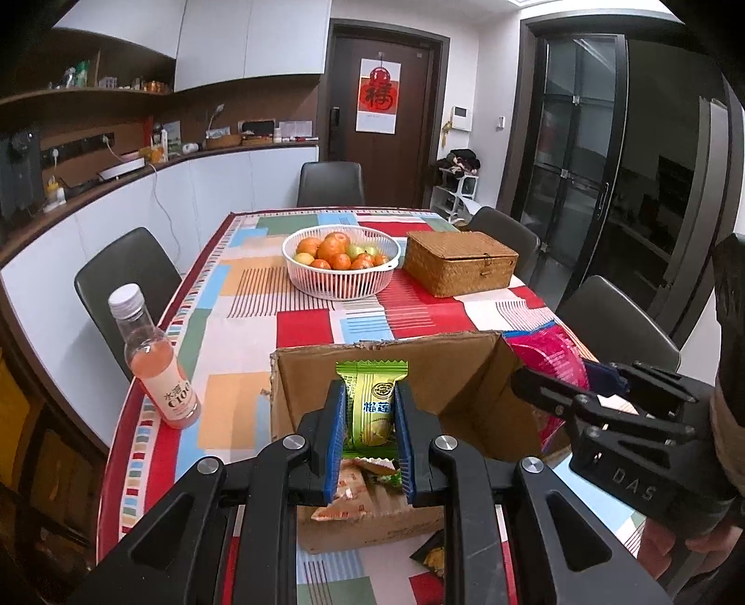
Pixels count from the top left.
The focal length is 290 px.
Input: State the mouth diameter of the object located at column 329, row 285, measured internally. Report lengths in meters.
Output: 0.251
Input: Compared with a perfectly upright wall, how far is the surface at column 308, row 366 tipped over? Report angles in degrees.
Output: 3
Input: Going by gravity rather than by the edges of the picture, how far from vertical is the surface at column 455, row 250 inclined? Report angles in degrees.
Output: 89
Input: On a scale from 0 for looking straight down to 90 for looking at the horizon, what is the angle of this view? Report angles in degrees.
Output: 56
